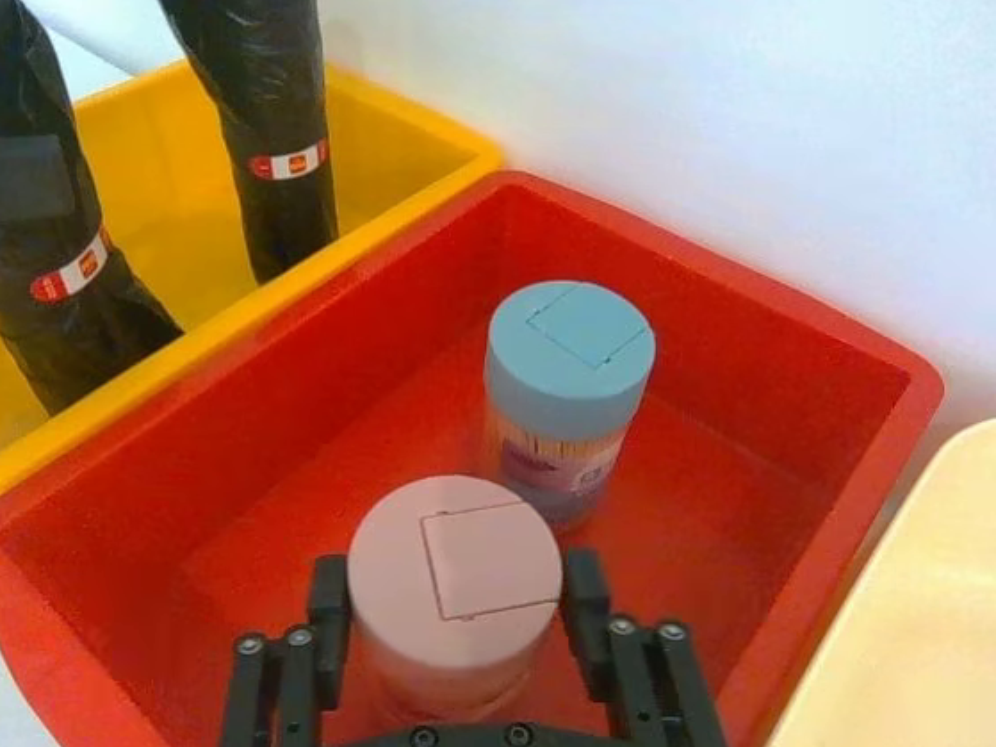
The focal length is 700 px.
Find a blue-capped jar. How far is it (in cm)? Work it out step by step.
Position in the image: (571, 355)
Endpoints: (485, 369), (626, 427)
Size in pixels = √((626 − 485)² + (427 − 369)²) = 152 px
True size ≈ 4.5 cm
Depth = focal length × true size ÷ size in pixels = 700 × 4.5 ÷ 152 = 20.7 cm
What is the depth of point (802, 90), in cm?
21.8
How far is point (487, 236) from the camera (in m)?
0.288
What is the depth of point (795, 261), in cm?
24.9
